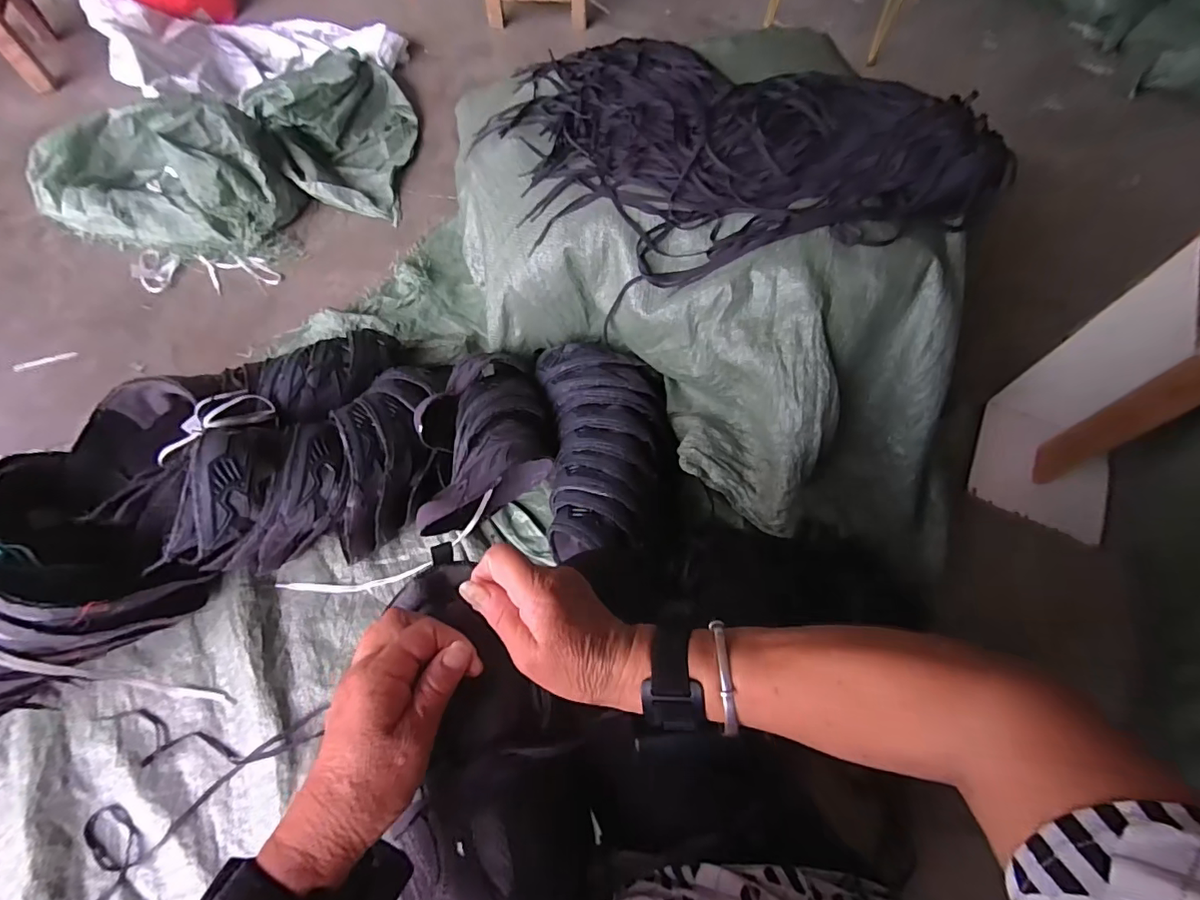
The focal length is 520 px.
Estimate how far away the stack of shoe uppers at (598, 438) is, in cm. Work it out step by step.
Edge pixels: (598, 342), (615, 549)
True size ≈ 31.5 cm
Size in pixels = √((615 - 598)² + (549 - 342)²) = 208 px
Depth = focal length · true size / size in pixels = 520 · 31.5 / 208 = 78.8 cm
